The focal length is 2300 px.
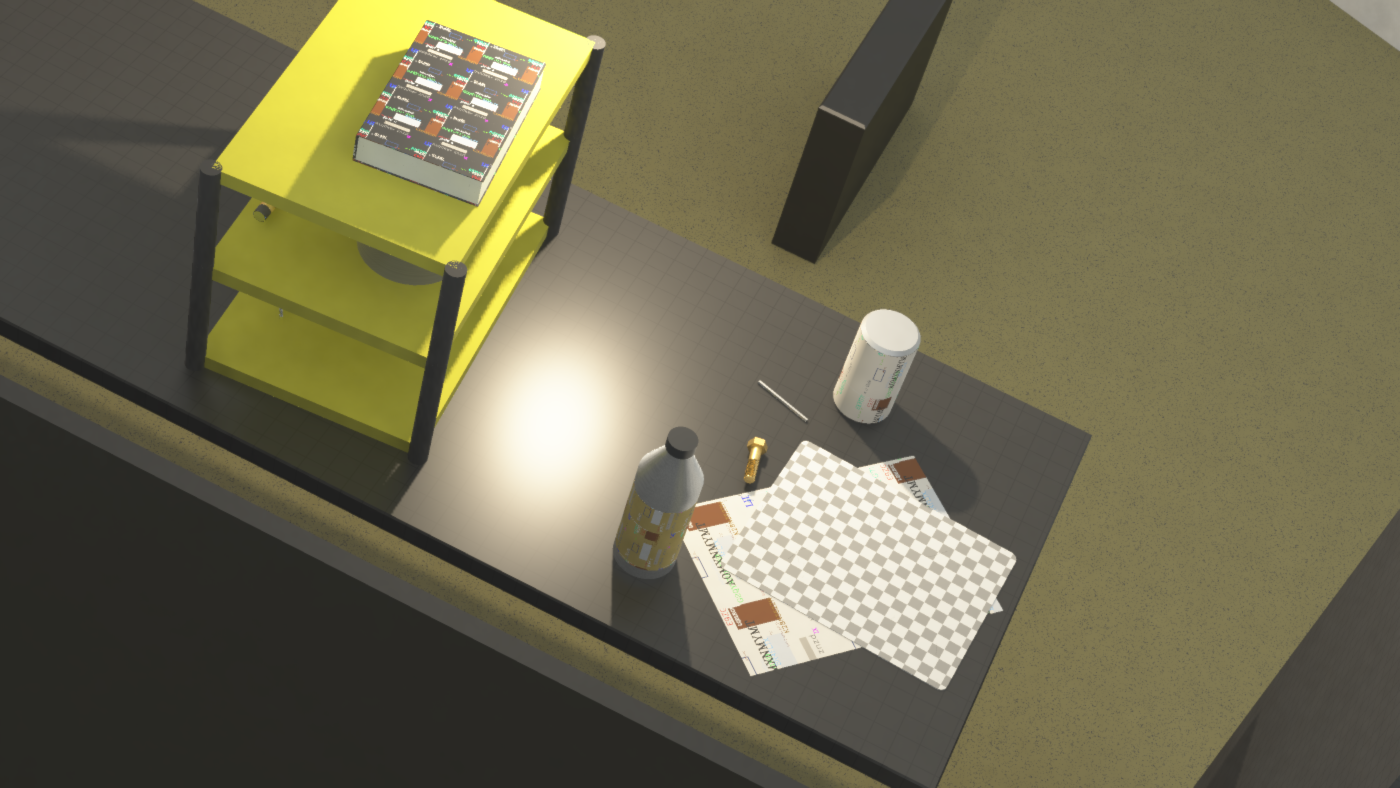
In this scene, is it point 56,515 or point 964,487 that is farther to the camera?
point 964,487

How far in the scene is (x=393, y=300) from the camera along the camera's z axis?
2282 millimetres

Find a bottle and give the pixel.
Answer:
[659,507]

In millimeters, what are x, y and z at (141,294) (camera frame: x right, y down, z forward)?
(-586, -104, 2414)

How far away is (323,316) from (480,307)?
266 millimetres

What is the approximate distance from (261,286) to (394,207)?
17.7cm

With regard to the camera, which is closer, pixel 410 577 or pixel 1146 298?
pixel 410 577

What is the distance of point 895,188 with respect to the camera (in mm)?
3856

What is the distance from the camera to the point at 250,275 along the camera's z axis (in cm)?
226.2

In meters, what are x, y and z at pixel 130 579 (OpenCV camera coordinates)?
(-0.507, 0.165, 2.049)

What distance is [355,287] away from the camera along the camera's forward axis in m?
2.282

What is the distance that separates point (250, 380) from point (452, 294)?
12.50 inches

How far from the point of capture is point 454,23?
7.749 ft

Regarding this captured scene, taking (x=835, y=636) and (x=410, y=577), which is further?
(x=410, y=577)

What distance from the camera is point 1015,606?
2.402 meters

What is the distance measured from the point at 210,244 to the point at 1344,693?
3.960 ft

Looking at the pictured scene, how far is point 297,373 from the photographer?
7.775 feet

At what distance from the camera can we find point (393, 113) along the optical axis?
2208mm
